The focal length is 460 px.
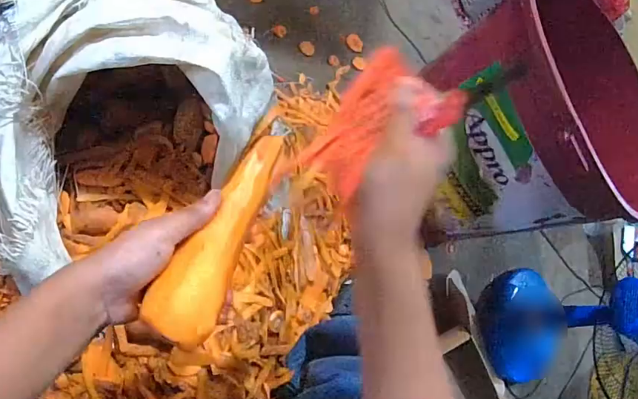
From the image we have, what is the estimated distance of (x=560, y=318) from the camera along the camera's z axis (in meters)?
1.236

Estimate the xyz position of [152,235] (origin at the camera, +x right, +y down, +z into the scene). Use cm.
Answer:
(-10.2, 2.2, 26.8)

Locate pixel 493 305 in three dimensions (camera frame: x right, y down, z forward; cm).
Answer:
(46.5, 24.6, 109.5)

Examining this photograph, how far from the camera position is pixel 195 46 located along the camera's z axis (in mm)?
479

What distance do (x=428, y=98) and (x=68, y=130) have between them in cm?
60.6

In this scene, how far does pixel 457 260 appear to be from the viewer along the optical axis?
1.105m

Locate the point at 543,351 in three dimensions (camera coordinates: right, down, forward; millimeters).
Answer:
(684, 392, 1163)

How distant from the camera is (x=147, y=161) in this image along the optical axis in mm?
666

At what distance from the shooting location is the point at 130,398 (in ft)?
1.705

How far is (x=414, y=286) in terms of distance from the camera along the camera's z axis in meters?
0.291

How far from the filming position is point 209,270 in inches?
11.26

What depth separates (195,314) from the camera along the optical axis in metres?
0.276

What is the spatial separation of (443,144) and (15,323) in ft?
0.969

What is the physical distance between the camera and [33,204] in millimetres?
508

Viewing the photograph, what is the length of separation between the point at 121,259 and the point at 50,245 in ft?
1.117
